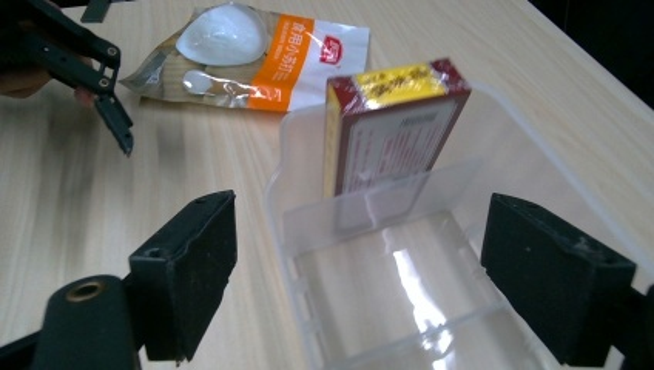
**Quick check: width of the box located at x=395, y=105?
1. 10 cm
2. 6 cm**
2

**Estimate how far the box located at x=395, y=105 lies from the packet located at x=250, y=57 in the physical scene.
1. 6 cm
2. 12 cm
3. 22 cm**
3

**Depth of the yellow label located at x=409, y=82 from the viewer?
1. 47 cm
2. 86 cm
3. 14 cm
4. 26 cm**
3

